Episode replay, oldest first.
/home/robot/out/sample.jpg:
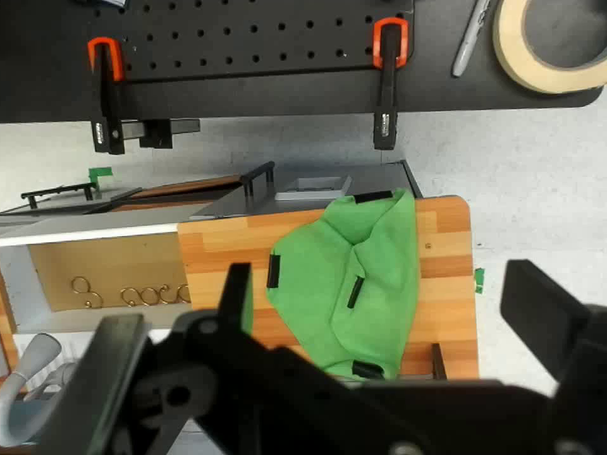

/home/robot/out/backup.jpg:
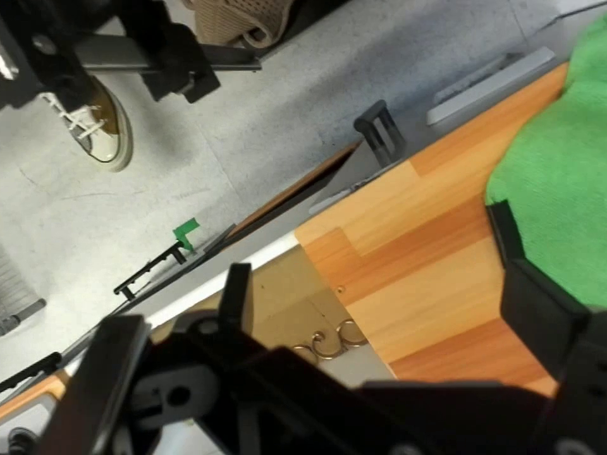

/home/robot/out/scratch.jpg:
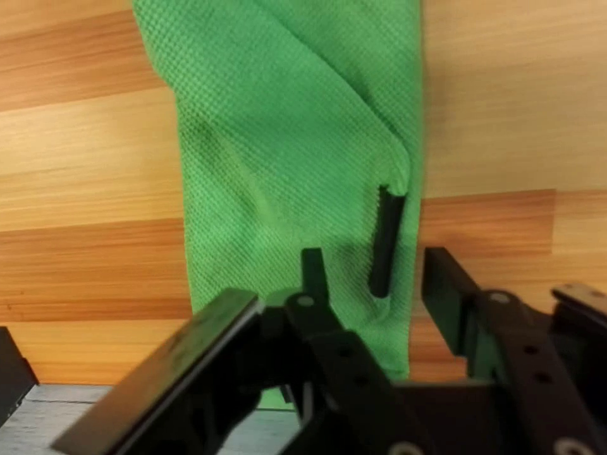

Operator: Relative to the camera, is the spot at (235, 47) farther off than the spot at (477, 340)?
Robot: Yes
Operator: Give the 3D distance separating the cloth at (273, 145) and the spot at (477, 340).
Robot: 104 millimeters
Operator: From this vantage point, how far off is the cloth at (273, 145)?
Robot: 183 millimeters
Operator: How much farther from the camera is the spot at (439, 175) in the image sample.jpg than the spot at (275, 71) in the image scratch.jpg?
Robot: 995 millimeters
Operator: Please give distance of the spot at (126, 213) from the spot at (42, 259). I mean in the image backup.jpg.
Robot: 308 millimeters
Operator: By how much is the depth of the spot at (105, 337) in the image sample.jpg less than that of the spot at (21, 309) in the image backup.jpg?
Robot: 1211 millimeters
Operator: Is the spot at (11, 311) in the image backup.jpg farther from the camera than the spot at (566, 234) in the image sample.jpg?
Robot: Yes
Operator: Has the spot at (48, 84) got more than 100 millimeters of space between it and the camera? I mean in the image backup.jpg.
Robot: Yes
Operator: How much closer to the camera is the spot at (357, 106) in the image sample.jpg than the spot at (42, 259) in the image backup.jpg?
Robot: 822 millimeters
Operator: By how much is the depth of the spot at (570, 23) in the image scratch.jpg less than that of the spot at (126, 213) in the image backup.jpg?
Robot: 1000 millimeters
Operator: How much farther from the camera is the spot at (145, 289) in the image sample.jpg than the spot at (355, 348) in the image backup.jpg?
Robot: 302 millimeters
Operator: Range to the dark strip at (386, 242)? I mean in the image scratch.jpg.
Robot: 192 millimeters
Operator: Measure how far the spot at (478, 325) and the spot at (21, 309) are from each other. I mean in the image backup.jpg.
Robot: 1344 millimeters
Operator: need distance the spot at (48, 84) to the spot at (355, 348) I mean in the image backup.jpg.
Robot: 431 millimeters
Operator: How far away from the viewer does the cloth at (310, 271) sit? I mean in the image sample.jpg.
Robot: 628 millimeters
